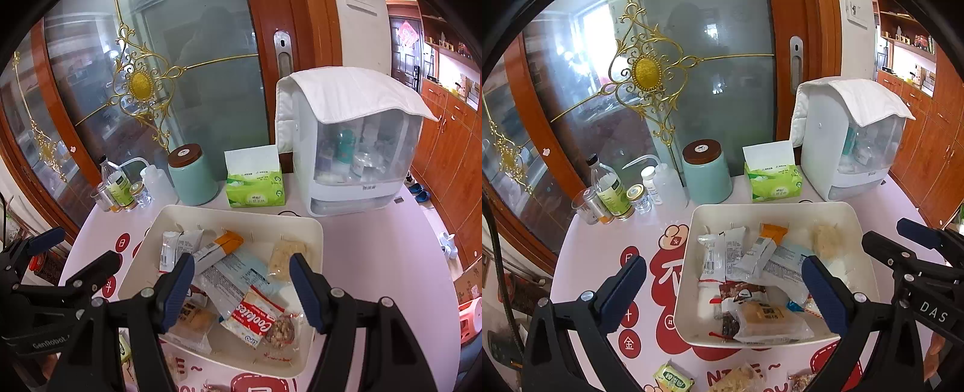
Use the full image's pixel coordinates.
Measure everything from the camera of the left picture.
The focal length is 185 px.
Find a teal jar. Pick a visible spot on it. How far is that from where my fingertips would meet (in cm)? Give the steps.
Where the fingertips would meet: pixel (243, 258), depth ≈ 12.9 cm
Teal jar: pixel (193, 177), depth ≈ 41.2 cm
Forward = object depth − fingertip depth = 41.2 − 12.9 = 28.3 cm
Right of the fingertips ≈ -11.3 cm
Down from the fingertips ≈ -10.6 cm
Straight-line distance = √(forward² + right² + down²) = √(28.3² + (-11.3)² + (-10.6)²) = 32.3 cm
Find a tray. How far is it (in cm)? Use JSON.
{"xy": [241, 215], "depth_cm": 32.1}
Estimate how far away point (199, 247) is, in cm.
37.1
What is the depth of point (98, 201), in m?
0.51
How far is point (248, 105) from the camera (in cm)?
40.3
